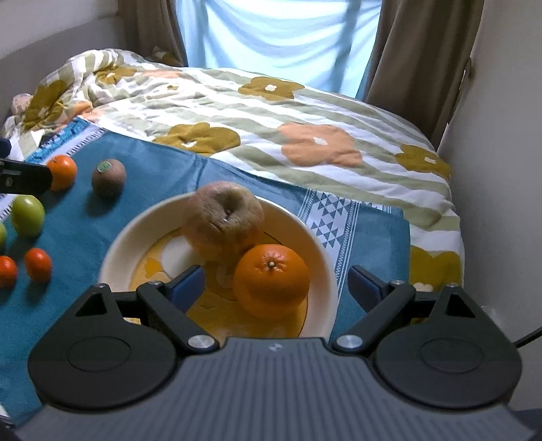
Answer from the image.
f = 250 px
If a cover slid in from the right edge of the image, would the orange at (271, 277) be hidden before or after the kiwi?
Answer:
before
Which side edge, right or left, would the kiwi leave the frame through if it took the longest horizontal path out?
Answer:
right
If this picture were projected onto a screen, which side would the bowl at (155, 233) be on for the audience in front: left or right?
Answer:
left
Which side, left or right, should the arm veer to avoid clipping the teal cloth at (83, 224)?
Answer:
right
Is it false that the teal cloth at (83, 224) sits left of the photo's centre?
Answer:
no
